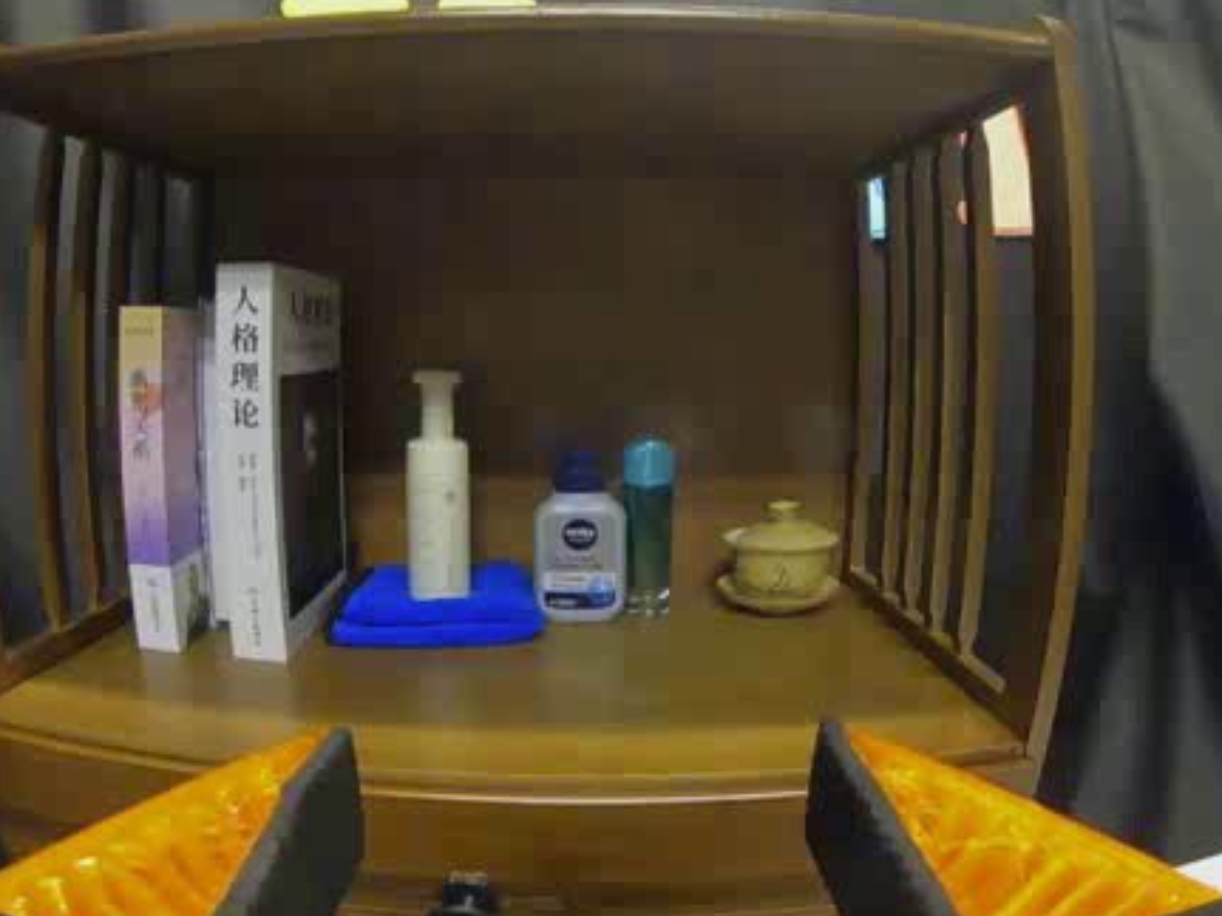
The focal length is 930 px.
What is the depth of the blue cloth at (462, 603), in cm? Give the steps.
Actual size ≈ 12.6 cm
Edge pixels: (340, 607), (536, 601)
Apparent size = √((536 − 340)² + (607 − 601)²) = 196 px
Distance = focal length × actual size ÷ apparent size = 930 × 12.6 ÷ 196 = 59.8 cm
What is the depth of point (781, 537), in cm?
62.3
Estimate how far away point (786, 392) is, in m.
0.724
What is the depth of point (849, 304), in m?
0.722
